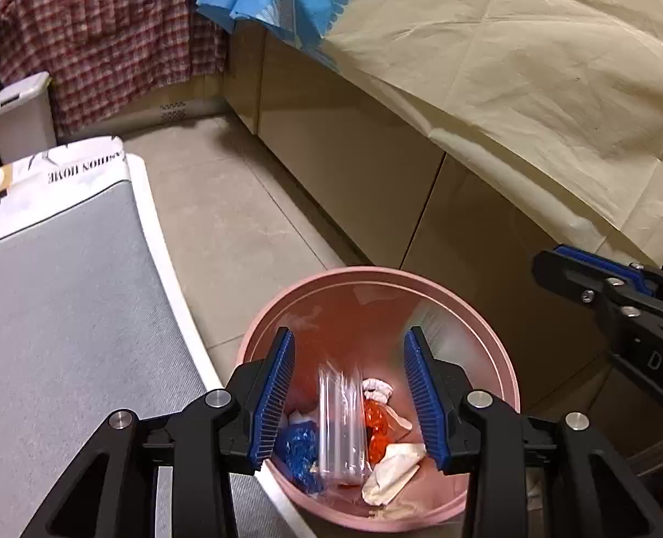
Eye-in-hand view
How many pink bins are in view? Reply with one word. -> One
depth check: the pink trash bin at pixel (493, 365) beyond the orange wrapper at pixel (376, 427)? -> no
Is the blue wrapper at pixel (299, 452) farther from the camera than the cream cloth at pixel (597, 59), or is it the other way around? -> the blue wrapper
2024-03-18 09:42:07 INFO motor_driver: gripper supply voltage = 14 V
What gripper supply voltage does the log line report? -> 14 V
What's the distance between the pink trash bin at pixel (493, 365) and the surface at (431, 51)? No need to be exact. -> about 32 centimetres
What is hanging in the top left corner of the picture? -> It is a red checked piece of fabric.
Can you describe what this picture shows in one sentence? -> Black gripper jaws with blue ridged pads are held over a pink bin containing crumpled wrappers and clear plastic, on a tiled floor beside a grey mat-like surface and beige panels.
